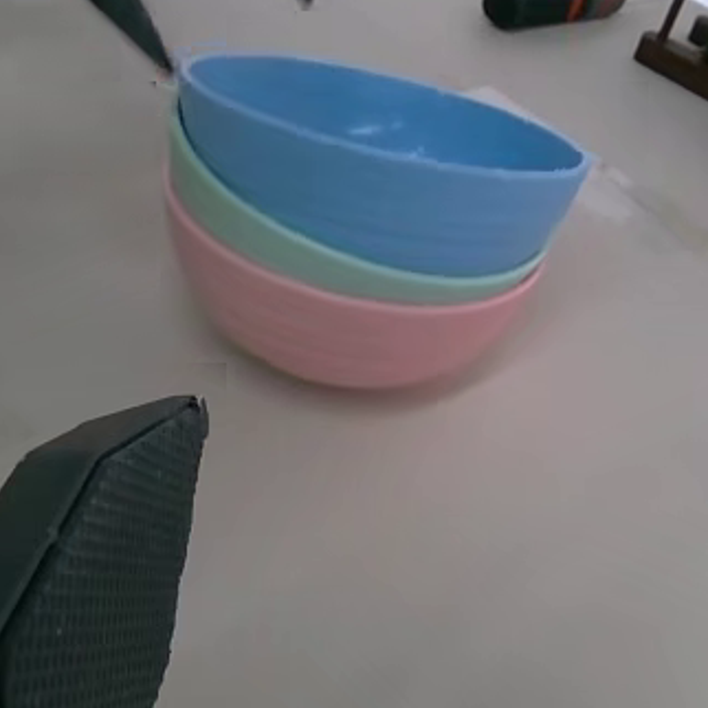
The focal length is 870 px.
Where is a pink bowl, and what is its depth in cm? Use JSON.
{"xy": [322, 337], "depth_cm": 26.2}
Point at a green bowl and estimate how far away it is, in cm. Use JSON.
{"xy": [258, 238], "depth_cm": 24.7}
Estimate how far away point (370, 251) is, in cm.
24.3
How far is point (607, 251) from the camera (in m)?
0.418
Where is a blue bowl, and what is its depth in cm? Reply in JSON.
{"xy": [421, 179], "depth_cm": 23.0}
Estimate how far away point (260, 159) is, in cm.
23.7
